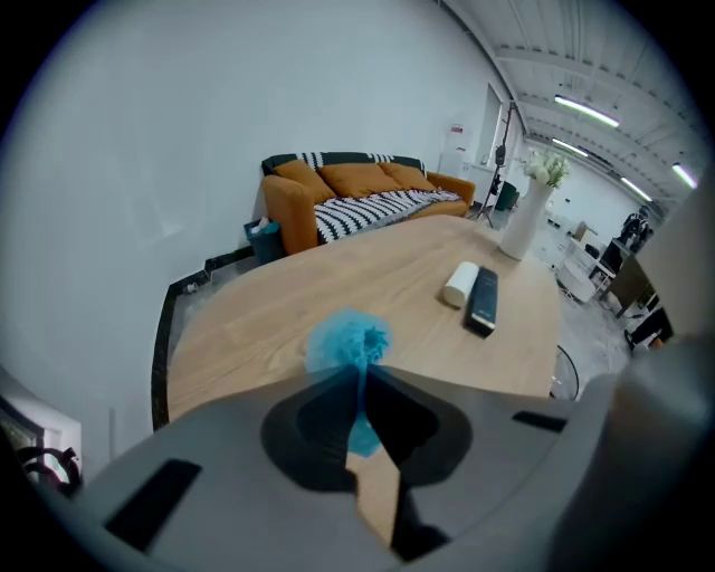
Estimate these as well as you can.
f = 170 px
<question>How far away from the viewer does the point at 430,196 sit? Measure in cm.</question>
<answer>120.7 centimetres</answer>
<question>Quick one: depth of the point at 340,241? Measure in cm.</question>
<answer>40.6 centimetres</answer>
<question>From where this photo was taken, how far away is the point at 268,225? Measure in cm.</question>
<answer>83.5 centimetres</answer>
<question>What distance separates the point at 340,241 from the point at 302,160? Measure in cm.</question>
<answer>93.4 centimetres</answer>
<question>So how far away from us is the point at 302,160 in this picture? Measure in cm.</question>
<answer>91.9 centimetres</answer>
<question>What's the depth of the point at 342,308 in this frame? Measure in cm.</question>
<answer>25.4 centimetres</answer>
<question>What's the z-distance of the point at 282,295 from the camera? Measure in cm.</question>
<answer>26.7 centimetres</answer>
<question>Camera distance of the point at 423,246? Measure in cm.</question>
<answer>41.7 centimetres</answer>
